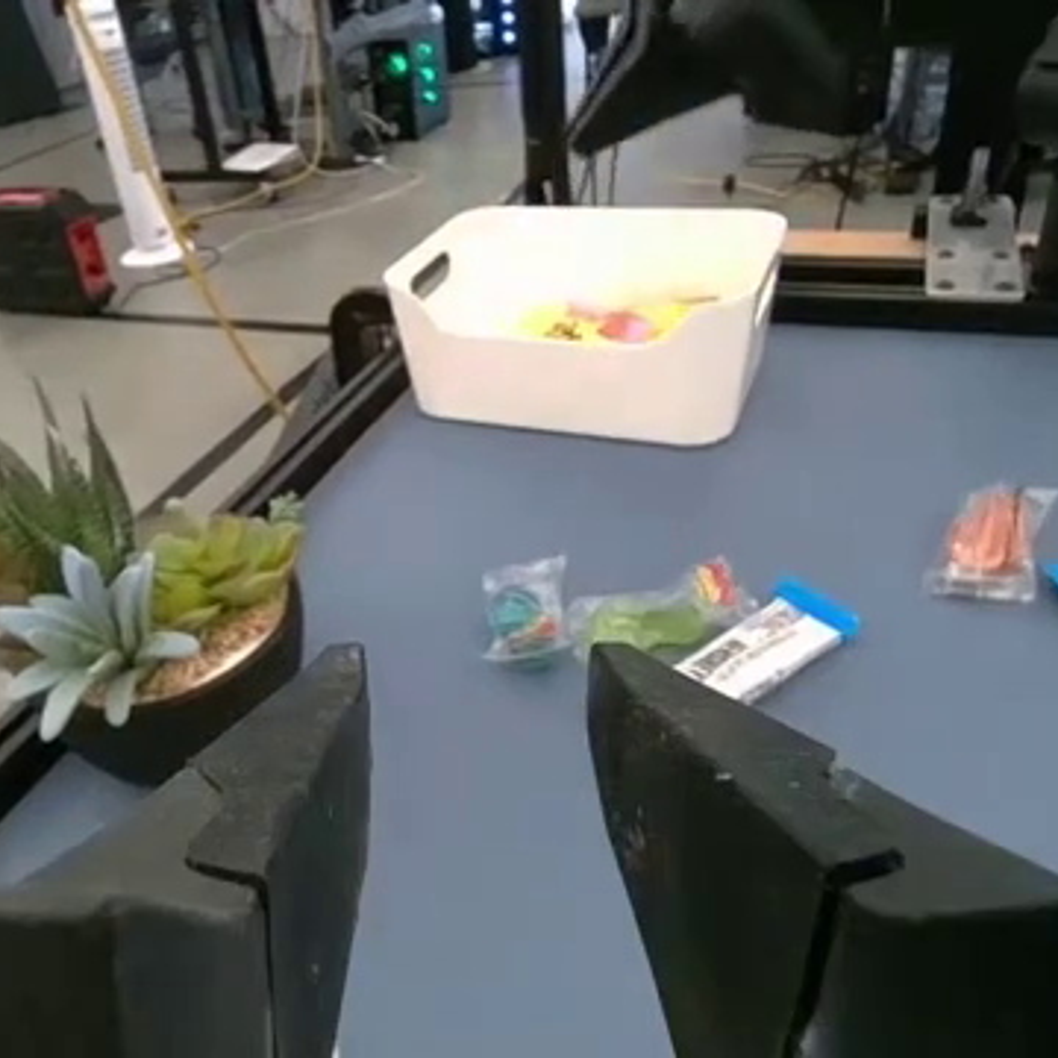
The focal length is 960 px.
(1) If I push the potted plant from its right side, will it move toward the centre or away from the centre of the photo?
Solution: away from the centre
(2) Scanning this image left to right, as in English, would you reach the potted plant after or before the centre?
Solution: before
